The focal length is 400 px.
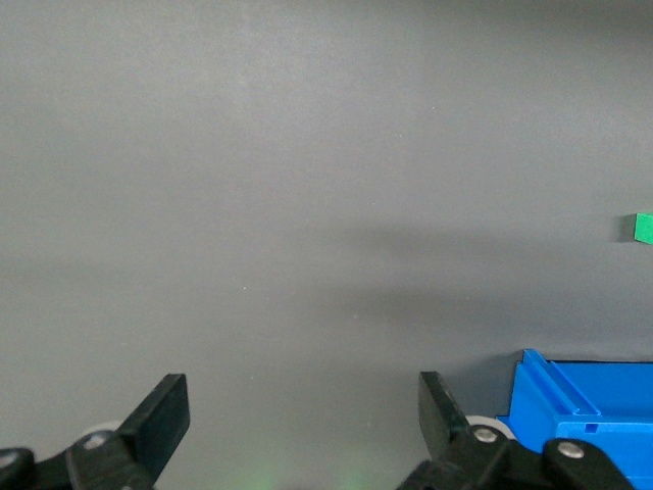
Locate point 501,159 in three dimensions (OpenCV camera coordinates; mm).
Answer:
(213, -111, 488)

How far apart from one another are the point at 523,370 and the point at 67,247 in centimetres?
64.8

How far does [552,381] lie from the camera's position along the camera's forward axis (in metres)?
0.48

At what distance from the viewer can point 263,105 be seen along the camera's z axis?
0.48m

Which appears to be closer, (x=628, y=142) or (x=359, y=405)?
(x=628, y=142)

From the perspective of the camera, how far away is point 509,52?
1.492 feet

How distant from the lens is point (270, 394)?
0.59m

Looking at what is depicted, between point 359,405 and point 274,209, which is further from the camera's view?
point 359,405

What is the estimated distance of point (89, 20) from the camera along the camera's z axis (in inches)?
18.14

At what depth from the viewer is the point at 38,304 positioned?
563mm

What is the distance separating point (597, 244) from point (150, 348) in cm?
63.4

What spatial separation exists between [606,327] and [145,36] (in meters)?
0.70

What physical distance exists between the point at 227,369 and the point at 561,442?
540mm

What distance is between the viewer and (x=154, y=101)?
1.584 feet

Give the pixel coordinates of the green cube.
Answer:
(643, 228)

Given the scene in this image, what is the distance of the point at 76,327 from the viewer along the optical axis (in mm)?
571

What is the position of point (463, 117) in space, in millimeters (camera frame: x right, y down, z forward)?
(162, -159, 476)

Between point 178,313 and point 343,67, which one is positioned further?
point 178,313
